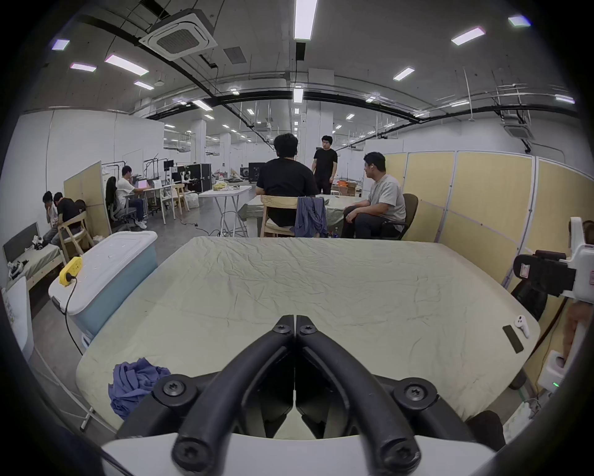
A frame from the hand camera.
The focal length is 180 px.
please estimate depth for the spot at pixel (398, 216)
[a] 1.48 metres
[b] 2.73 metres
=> a
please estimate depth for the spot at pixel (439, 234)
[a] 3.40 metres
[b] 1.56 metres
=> b
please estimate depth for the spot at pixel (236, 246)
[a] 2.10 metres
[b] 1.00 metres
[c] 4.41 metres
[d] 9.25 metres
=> b
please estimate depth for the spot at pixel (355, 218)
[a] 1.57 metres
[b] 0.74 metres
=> a
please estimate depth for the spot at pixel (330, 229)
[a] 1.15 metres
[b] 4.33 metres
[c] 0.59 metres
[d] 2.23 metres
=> d
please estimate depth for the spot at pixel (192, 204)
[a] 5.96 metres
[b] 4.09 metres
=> b
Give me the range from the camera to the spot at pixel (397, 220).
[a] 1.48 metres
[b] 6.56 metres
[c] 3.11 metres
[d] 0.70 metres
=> a
